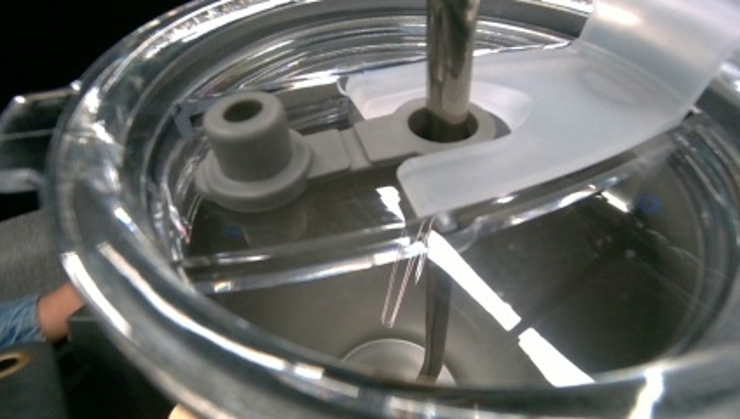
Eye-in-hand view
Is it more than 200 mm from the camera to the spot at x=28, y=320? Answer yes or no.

yes

